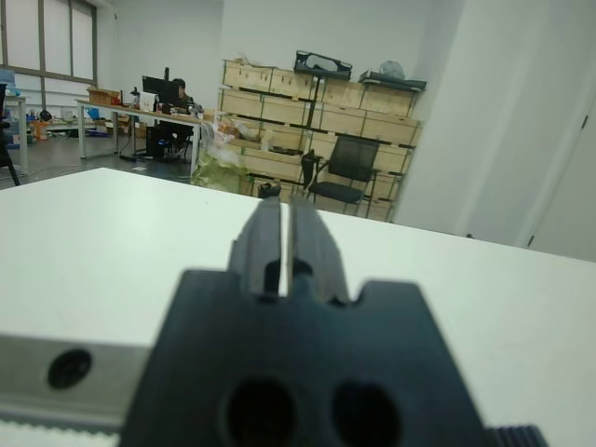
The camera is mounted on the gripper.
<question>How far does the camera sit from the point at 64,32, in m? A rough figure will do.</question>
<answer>The picture puts the point at 64,32 at a depth of 3.8m.</answer>
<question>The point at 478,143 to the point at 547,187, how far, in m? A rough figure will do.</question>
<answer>Measured in 3D, the distance from the point at 478,143 to the point at 547,187 is 0.6m.</answer>
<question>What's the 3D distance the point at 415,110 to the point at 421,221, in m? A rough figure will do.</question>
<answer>As the crow flies, the point at 415,110 to the point at 421,221 is 1.0m.</answer>
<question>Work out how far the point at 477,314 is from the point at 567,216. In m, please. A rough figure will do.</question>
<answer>The estimated distance from the point at 567,216 to the point at 477,314 is 2.2m.</answer>
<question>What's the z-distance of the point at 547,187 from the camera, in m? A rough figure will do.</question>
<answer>From the lens, the point at 547,187 is about 2.0m away.</answer>
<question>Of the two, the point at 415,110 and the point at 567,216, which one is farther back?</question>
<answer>Of the point at 415,110 and the point at 567,216, the one farther from the camera is the point at 415,110.</answer>
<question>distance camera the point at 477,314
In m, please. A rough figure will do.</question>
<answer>The point at 477,314 has a depth from the camera of 0.3m.</answer>
